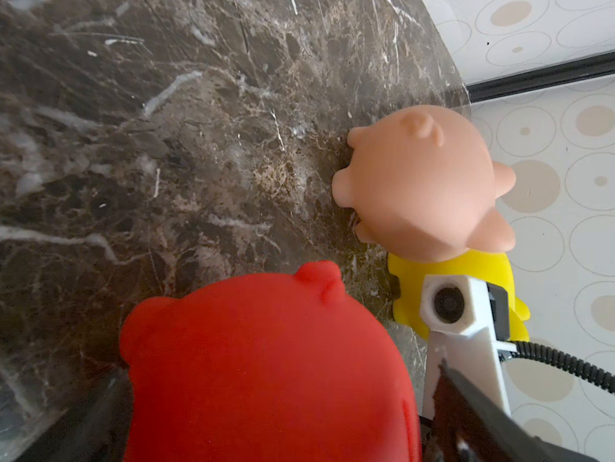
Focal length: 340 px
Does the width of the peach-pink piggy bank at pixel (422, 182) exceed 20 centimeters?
no
